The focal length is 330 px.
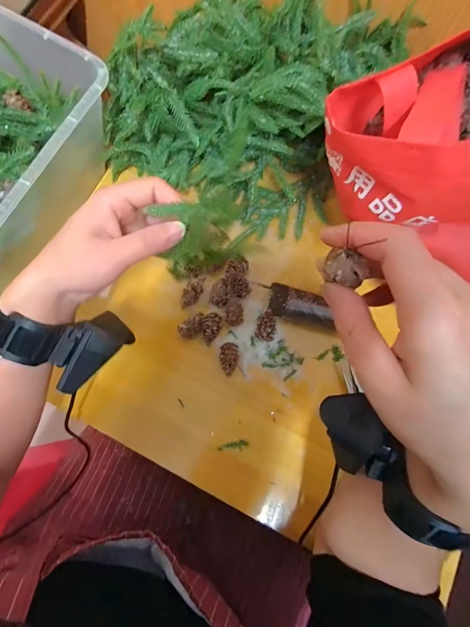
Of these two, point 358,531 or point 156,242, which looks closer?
point 156,242

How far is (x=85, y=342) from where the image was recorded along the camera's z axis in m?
0.265

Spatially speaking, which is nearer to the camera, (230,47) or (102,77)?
(102,77)

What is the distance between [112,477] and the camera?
0.401 m

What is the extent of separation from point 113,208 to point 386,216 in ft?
0.689

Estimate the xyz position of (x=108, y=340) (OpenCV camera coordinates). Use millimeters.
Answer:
(-105, 23, 273)

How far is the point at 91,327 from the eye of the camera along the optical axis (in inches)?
10.39

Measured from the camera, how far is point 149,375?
0.390 m

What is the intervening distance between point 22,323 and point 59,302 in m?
0.029

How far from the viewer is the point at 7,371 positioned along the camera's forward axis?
0.856 feet

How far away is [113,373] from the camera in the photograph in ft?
1.256

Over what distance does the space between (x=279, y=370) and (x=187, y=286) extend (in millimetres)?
146

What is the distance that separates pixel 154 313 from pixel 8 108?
0.278 m

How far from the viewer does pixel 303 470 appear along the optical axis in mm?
352

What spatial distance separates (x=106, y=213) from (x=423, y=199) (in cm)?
22.4

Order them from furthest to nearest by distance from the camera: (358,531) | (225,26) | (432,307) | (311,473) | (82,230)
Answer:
(225,26), (311,473), (358,531), (82,230), (432,307)

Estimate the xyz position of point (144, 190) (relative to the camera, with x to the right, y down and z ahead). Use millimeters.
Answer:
(-63, -85, 228)

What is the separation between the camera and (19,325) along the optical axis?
23.6 centimetres

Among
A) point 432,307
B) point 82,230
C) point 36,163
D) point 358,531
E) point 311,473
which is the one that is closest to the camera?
point 432,307

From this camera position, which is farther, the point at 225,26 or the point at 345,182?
the point at 225,26

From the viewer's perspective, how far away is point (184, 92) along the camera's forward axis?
39.6 cm

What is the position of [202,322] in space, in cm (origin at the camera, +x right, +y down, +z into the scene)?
(-3.7, 1.0, 37.5)

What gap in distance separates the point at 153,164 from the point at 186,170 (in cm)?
4.1
